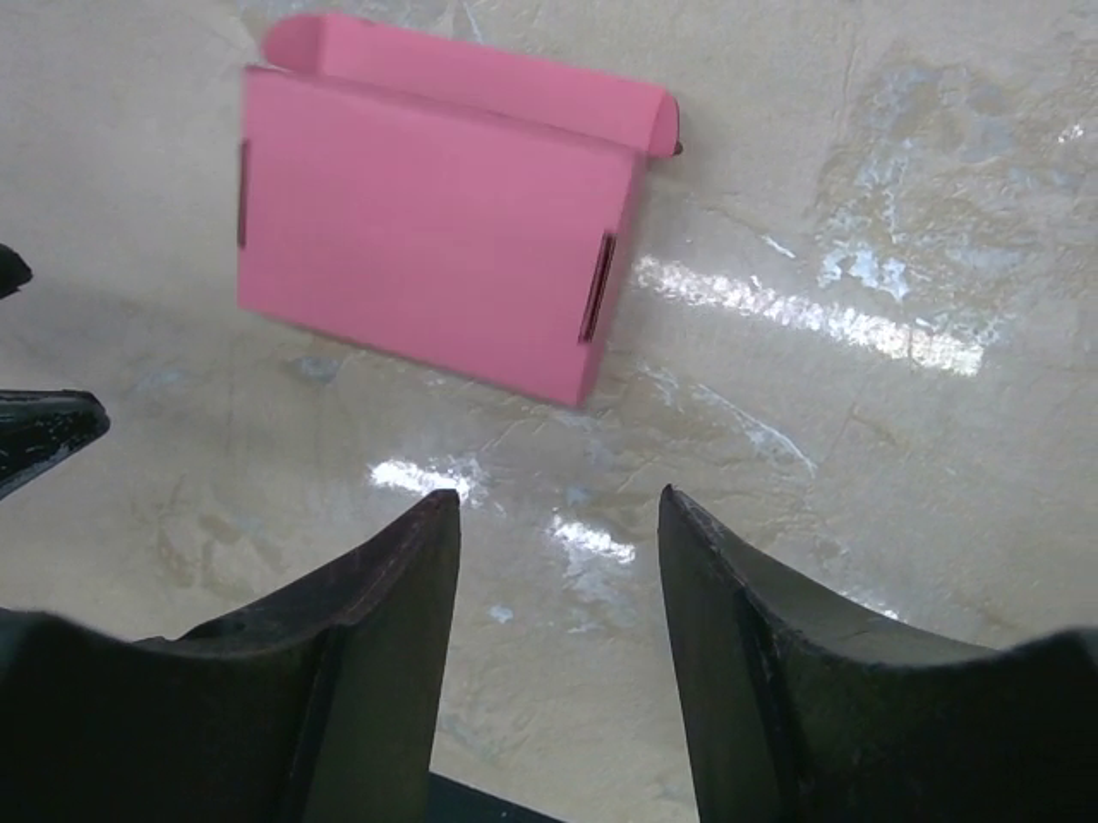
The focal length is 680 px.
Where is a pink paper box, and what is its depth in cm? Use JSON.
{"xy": [440, 189], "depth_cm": 20.8}
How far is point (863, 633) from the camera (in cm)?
7.1
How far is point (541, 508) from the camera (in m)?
0.250
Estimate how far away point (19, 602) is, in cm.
29.1
